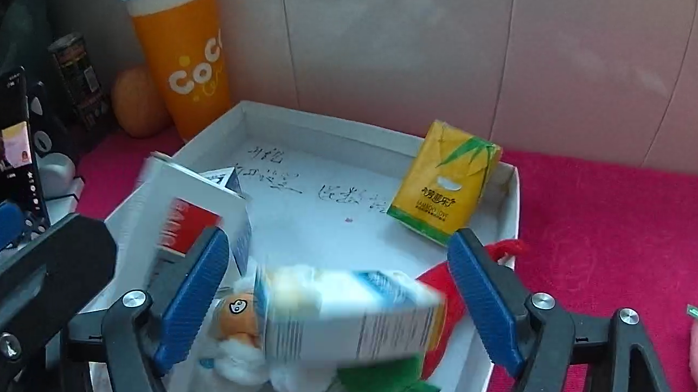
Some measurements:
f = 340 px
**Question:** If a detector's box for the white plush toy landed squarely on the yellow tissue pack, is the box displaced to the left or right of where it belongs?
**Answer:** right

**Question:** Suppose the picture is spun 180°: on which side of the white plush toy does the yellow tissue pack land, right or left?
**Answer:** left

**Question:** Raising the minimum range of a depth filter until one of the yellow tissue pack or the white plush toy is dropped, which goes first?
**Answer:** the white plush toy

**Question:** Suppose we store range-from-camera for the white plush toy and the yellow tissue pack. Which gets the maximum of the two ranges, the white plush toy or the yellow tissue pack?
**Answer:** the yellow tissue pack

